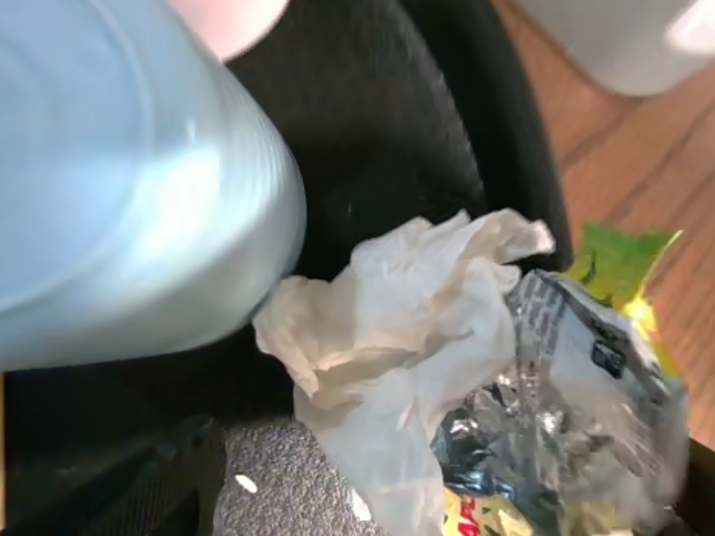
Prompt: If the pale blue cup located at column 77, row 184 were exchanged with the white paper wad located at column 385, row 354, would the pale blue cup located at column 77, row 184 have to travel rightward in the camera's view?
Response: yes

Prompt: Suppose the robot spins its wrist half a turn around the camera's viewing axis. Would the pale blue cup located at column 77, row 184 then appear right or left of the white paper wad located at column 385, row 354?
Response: right

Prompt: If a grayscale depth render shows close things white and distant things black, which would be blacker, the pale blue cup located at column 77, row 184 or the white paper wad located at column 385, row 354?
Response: the white paper wad

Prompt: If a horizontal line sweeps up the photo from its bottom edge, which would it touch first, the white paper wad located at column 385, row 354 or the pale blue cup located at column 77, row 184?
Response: the white paper wad

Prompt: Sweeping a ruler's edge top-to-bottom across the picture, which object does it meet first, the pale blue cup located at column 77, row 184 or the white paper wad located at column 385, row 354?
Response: the pale blue cup

